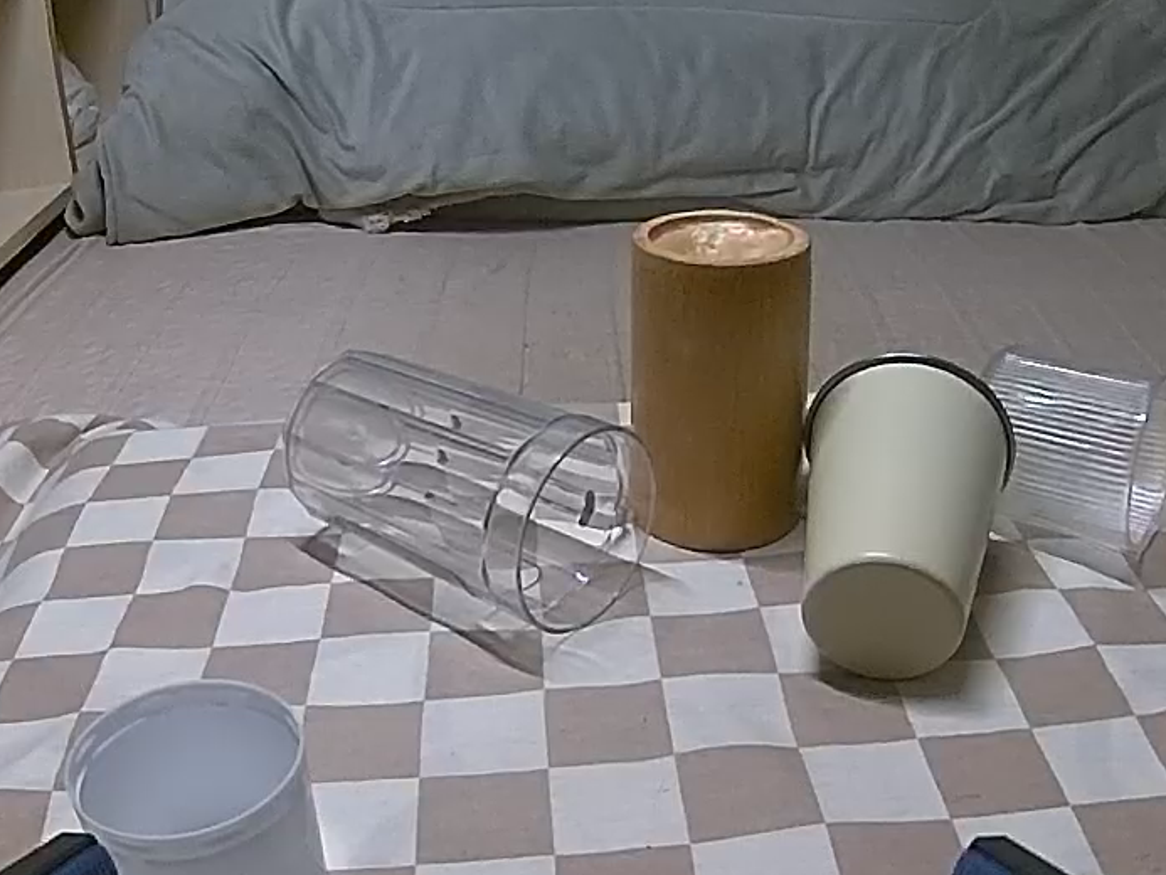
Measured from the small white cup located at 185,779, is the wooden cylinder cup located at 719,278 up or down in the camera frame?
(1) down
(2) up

2

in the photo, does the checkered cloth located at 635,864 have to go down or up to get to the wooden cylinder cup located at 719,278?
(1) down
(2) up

2

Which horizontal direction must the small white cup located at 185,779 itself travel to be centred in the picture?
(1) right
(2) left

1

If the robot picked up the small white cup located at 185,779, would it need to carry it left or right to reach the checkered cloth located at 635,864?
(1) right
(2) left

1

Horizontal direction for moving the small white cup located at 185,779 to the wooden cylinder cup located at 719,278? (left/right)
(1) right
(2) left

1

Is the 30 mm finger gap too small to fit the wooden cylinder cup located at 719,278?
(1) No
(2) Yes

2

